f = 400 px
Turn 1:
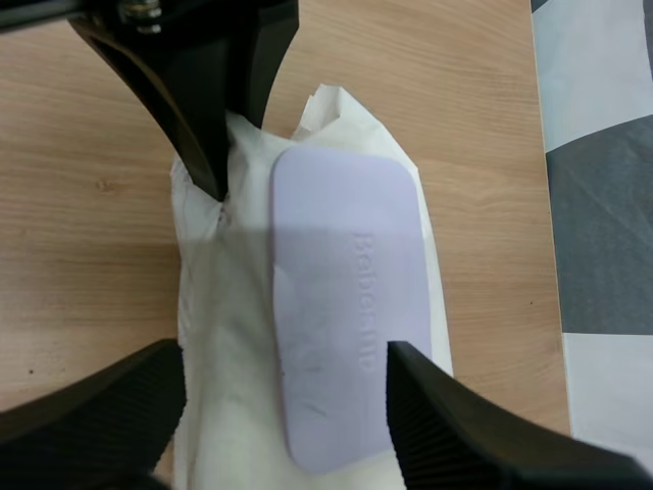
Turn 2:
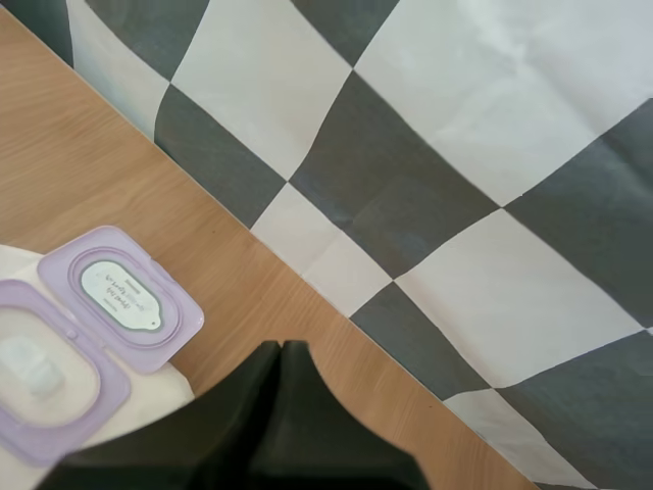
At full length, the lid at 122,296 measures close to 10.8 centimetres.
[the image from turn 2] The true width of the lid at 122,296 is 6.6 centimetres.
